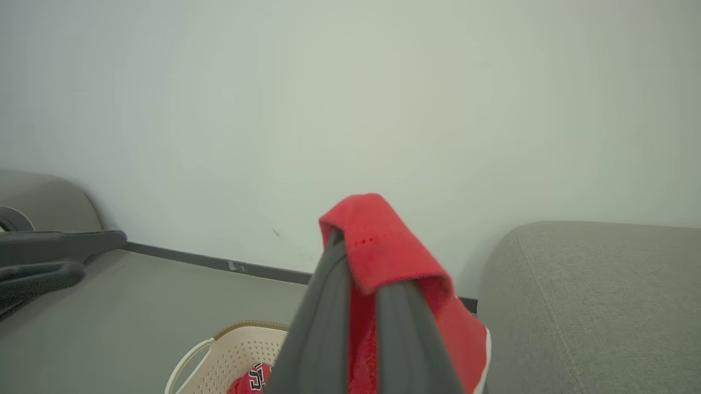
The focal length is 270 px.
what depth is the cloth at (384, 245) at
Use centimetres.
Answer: 7.7 centimetres
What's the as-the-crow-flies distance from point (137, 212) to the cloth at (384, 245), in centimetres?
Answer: 110.9 centimetres
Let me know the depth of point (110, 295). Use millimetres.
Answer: 795 millimetres
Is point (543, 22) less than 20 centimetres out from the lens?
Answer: no
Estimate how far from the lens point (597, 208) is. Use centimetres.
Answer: 48.1 centimetres
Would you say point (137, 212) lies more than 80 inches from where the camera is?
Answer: no
